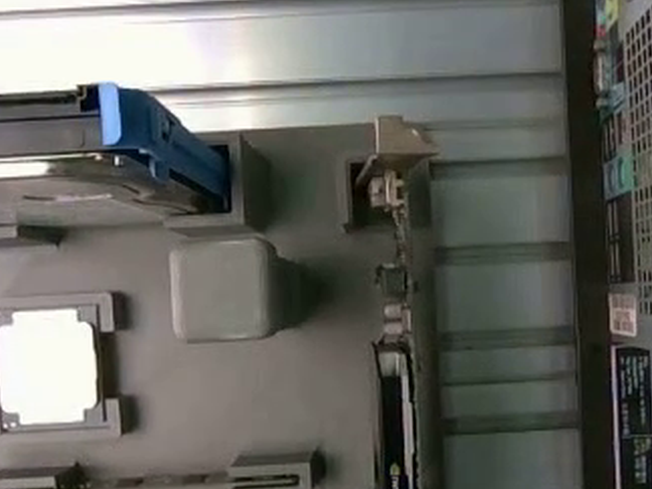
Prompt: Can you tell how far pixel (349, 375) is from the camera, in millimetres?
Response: Roughly 365 millimetres.

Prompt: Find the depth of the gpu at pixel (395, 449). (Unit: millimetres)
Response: Roughly 286 millimetres.

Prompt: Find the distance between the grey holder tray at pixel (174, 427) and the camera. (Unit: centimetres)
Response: Roughly 37.0 centimetres.

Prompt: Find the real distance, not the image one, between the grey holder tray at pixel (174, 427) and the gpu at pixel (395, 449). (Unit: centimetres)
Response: Roughly 12.8 centimetres.

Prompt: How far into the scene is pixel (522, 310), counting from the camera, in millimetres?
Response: Roughly 363 millimetres.

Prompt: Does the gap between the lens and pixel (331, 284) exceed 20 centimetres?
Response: Yes.

